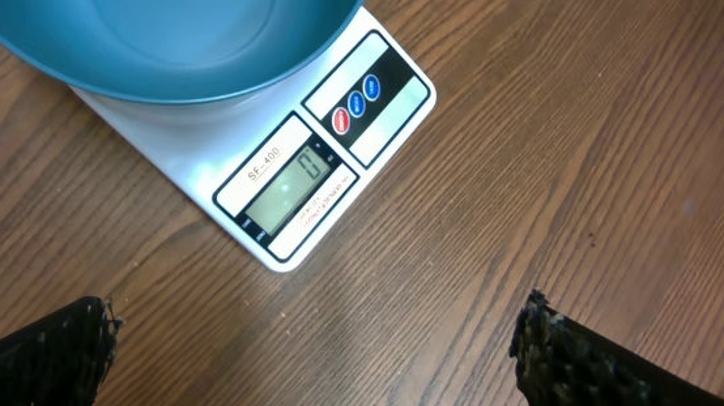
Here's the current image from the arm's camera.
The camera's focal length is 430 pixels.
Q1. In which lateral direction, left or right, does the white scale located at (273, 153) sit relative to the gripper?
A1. Left.

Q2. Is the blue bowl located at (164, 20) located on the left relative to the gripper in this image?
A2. Yes.

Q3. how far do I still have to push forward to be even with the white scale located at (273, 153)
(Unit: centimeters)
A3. 14.5 cm.

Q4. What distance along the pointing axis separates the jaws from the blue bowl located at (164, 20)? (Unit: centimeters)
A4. 15.4 cm.

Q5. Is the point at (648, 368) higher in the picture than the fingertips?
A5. No.

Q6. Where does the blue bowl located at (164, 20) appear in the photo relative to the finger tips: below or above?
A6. Above.

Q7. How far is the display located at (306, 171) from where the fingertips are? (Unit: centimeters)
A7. 15.0 cm.

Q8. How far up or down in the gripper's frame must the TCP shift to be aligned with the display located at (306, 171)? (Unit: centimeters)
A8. 3.4 cm down.

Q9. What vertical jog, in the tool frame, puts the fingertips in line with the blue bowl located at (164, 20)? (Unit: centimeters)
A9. 4.7 cm up.

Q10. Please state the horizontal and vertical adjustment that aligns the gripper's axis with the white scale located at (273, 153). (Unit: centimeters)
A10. 2.4 cm left, then 2.2 cm down.

